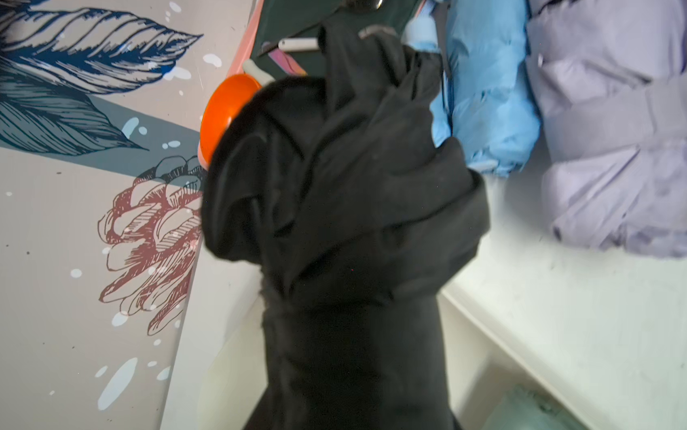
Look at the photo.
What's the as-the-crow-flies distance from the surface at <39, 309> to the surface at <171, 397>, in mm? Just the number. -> 201
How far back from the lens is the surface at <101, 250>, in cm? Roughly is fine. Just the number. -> 38
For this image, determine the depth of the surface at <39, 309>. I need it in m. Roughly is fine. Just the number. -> 0.34
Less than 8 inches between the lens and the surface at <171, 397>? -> no
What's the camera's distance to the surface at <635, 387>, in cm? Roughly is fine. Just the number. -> 17
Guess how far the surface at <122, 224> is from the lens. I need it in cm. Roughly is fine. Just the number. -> 39
